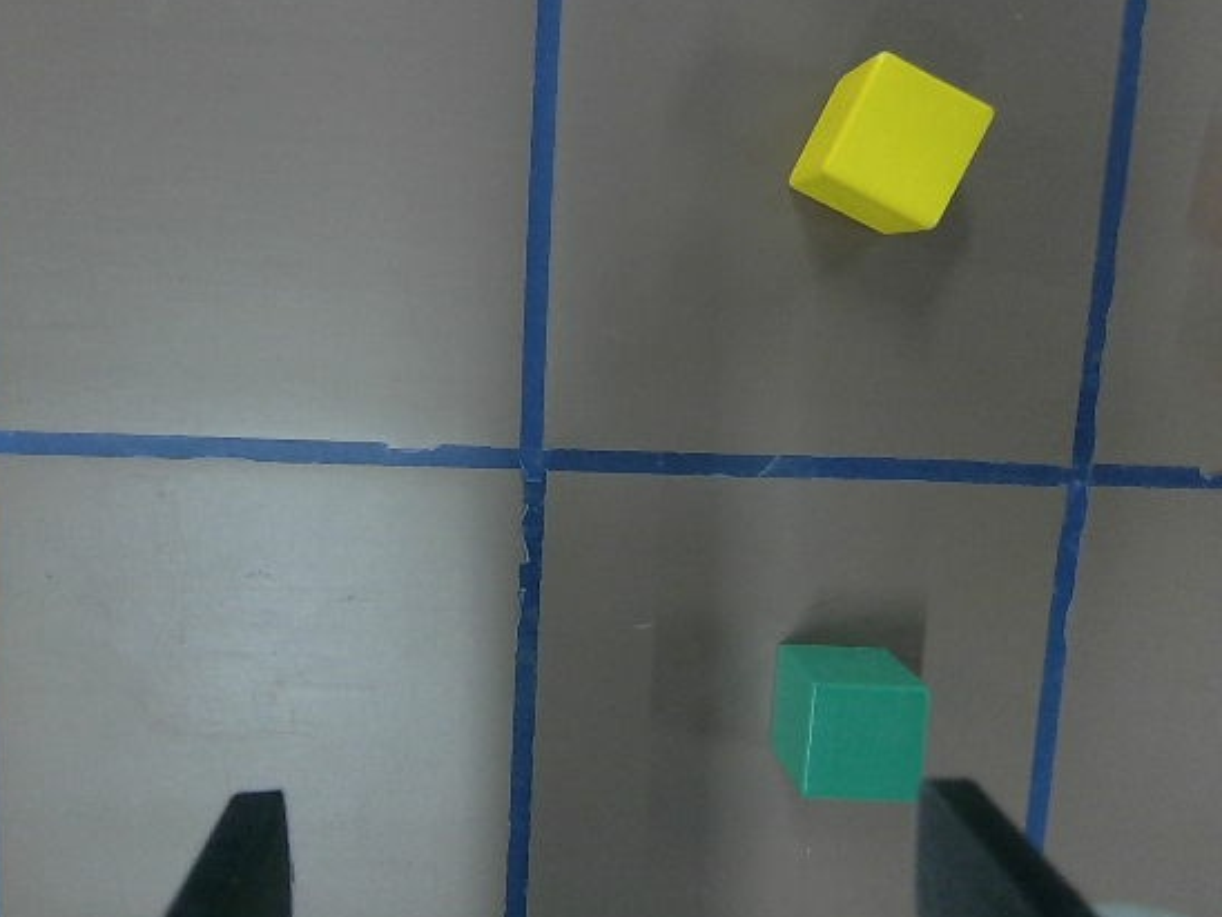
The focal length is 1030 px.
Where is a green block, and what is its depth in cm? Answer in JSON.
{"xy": [852, 710], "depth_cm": 41.8}
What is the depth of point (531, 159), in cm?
43.2
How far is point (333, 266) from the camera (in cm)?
43.6
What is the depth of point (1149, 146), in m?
0.439
